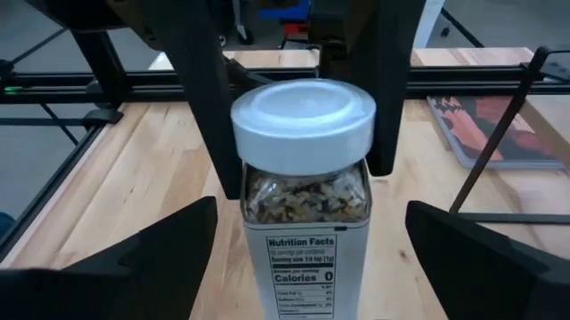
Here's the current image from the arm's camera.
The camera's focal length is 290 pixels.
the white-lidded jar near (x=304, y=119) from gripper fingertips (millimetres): 43
